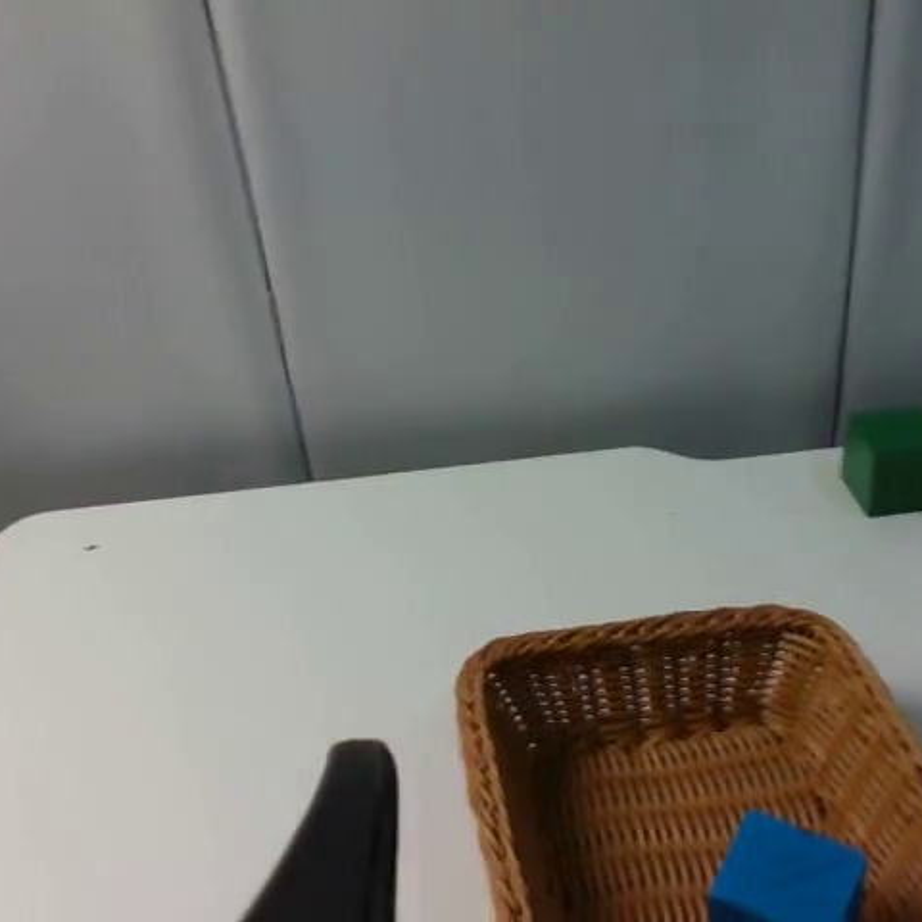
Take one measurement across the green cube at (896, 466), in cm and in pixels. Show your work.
Real size ≈ 7.1 cm
Opposite edges: (893, 407), (900, 514)
Size in pixels = √((900 - 893)² + (514 - 407)²) = 107 px
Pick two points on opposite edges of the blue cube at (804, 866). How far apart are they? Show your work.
Real size ≈ 5.7 cm
Opposite edges: (721, 866), (867, 866)
Size in pixels = 867 - 721 = 146 px
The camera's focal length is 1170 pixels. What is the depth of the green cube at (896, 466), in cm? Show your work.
Depth = focal length × real size / size in pixels = 1170 × 7.1 / 107 = 77.6 cm
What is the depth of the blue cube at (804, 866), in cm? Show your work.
Depth = focal length × real size / size in pixels = 1170 × 5.7 / 146 = 45.7 cm
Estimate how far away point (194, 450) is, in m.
0.962
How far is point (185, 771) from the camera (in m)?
0.671
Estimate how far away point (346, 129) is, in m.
0.804
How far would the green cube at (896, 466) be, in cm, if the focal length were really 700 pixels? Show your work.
Depth = focal length × real size / size in pixels = 700 × 7.1 / 107 = 46.4 cm
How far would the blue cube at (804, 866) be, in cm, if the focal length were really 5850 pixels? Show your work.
Depth = focal length × real size / size in pixels = 5850 × 5.7 / 146 = 228.4 cm
